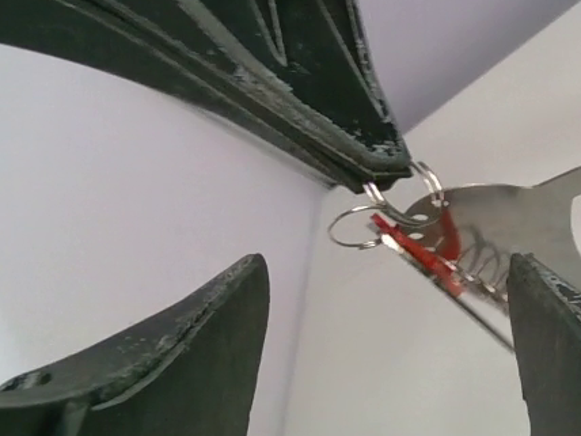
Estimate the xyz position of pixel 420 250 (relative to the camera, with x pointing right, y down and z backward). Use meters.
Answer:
(0.033, 0.008, -0.144)

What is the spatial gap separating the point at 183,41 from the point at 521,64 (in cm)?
70.4

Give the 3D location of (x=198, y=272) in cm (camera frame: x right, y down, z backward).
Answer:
(-13.1, 8.0, -90.5)

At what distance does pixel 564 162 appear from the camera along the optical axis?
59.2cm

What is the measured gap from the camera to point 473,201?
0.137 m

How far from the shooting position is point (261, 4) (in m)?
0.147

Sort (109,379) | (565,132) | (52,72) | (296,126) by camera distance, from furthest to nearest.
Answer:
(52,72)
(565,132)
(296,126)
(109,379)

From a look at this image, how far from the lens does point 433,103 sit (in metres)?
0.943

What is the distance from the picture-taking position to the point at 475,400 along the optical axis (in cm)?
56.2

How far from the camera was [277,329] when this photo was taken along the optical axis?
3.067ft

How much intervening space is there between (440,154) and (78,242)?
502 mm

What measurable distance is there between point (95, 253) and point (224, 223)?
0.207 metres

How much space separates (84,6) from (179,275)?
762mm

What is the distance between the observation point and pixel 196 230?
93.1cm

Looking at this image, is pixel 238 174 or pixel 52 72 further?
pixel 238 174

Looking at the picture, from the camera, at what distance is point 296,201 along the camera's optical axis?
3.535 ft

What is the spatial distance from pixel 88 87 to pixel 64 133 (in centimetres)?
9.5

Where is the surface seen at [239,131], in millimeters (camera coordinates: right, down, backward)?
(-86, -154, -1060)

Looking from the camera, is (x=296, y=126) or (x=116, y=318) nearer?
(x=296, y=126)

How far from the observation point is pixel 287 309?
37.84 inches

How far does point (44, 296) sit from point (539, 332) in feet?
2.452

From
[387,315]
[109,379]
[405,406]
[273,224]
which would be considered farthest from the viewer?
[273,224]

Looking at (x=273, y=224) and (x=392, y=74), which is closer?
(x=392, y=74)
